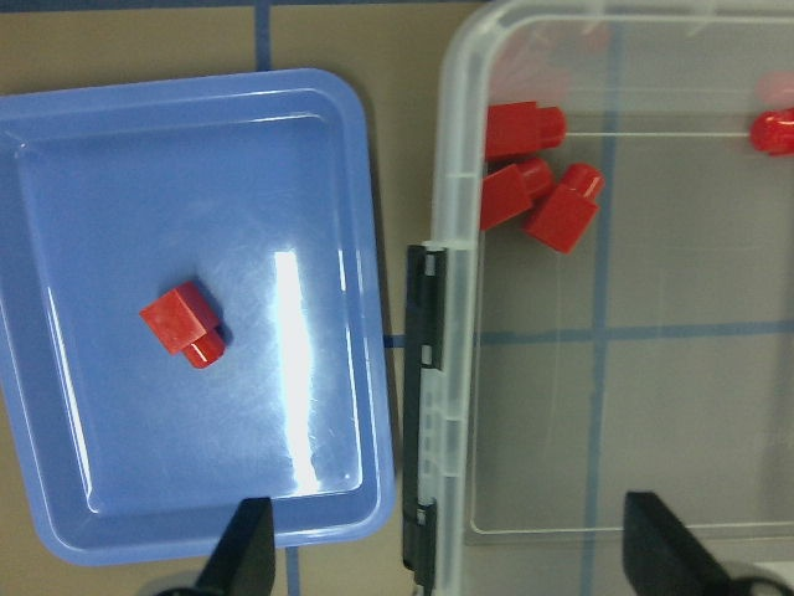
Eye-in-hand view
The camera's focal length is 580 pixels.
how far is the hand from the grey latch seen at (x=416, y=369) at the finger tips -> 11 centimetres
